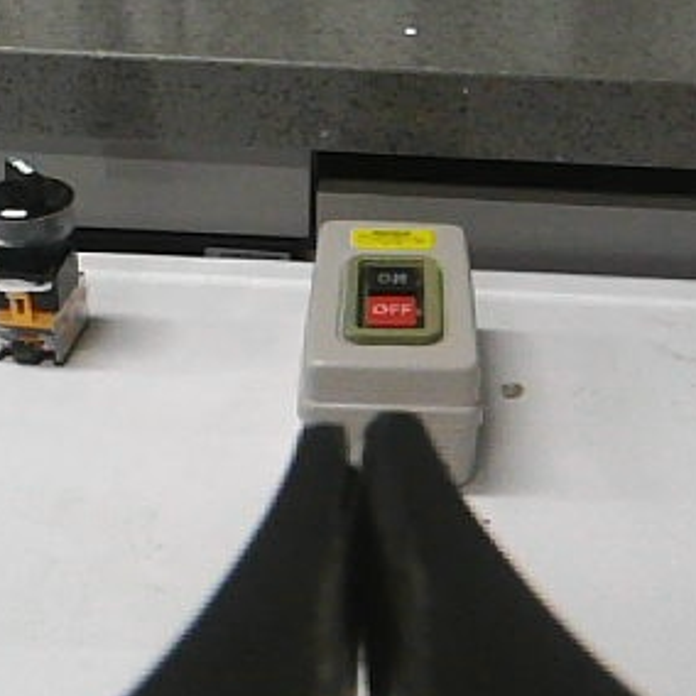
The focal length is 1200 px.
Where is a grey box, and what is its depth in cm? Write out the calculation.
Position in the image: (393, 383)
Endpoints: (301, 343), (482, 356)
Size in pixels = √((482 - 301)² + (356 - 343)²) = 181 px
Physical size ≈ 5.9 cm
Distance from the camera = focal length × physical size / size in pixels = 1200 × 5.9 / 181 = 39.1 cm
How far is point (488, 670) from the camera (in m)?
0.072
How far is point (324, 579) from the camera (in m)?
0.083
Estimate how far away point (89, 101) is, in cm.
50.4
